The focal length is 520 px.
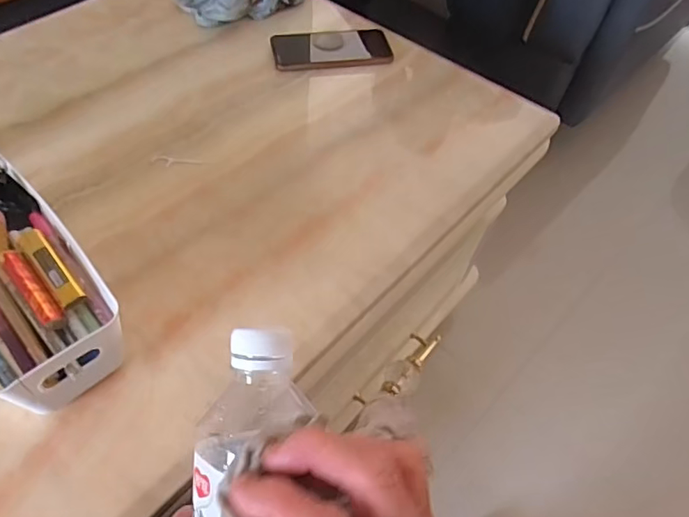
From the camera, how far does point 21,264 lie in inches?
15.62

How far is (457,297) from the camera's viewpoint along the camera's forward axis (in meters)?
0.917

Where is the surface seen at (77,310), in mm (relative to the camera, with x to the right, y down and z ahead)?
(-210, 41, 395)

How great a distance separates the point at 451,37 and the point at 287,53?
528 millimetres

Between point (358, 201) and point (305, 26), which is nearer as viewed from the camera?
point (358, 201)

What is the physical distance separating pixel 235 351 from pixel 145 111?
18.83 inches

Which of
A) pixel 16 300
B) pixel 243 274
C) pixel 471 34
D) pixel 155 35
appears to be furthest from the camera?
pixel 471 34

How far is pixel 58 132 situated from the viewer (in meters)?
0.592

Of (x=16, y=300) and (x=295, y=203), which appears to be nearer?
(x=16, y=300)

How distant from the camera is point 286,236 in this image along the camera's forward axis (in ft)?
1.730

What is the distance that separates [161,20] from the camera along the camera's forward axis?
2.472ft

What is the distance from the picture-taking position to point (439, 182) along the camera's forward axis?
23.24 inches

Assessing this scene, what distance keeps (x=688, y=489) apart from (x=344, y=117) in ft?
5.852

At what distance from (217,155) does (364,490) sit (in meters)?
0.466

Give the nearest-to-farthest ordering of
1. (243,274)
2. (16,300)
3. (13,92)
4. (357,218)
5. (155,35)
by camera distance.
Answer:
(16,300)
(243,274)
(357,218)
(13,92)
(155,35)

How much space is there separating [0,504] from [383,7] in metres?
1.064

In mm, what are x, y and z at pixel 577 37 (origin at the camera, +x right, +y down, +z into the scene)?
(468, -447, 1095)

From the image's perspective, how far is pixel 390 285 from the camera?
51.4cm

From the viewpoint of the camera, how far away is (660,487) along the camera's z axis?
183.3cm

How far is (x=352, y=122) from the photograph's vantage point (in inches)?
25.16

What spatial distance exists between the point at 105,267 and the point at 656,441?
214.3cm

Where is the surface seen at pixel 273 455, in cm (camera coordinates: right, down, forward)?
(-3.0, 8.2, 21.6)

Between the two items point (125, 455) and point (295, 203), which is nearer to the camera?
point (125, 455)
